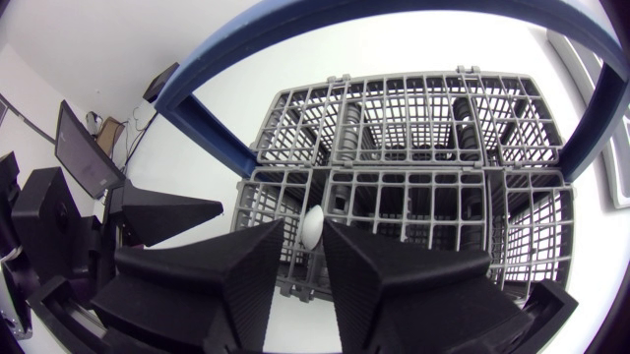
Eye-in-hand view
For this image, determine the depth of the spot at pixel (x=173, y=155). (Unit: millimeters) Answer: Estimated at 479 millimeters.
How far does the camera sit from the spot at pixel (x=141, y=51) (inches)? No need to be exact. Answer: It's roughly 28 inches from the lens.
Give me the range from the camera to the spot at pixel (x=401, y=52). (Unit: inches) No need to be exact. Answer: I'd say 12 inches.
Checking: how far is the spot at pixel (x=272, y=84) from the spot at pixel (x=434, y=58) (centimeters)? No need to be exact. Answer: My estimate is 30 centimeters.
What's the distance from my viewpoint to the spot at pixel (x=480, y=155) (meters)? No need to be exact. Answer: It's about 0.10 meters away.
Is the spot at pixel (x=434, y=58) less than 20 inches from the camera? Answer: yes
